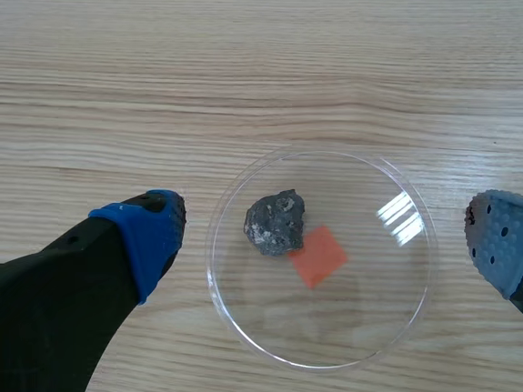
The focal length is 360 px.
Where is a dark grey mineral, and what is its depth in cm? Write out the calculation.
Location: (274, 222)
Endpoints: (267, 197), (285, 252)
Size in pixels = sqrt((285 - 267)^2 + (252 - 197)^2) = 58 px
Actual size: about 2.6 cm
Distance from the camera = focal length * actual size / size in pixels = 360 * 2.6 / 58 = 16.1 cm
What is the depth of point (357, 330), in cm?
14.6
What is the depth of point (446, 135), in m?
0.166
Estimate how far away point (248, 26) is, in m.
0.193
